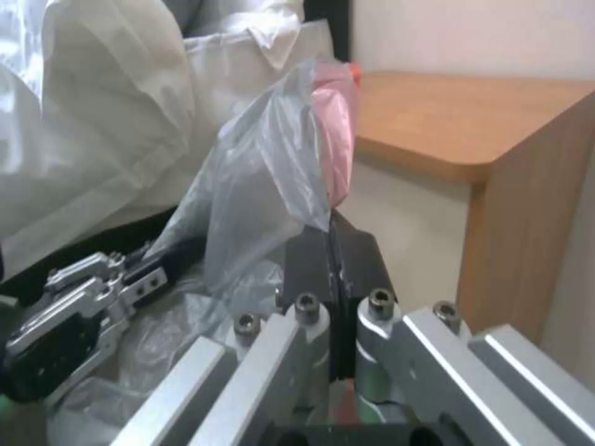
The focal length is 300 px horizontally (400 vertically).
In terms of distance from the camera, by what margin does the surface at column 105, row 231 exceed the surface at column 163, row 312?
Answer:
24.5 centimeters.
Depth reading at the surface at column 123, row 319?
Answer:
19.5 centimeters.
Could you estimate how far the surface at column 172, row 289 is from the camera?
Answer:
21.2 centimeters.
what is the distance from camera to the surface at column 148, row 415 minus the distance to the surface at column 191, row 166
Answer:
-48.5 centimeters.
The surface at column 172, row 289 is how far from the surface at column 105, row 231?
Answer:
31.2 centimeters.
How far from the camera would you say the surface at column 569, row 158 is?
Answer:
38.9 centimeters.
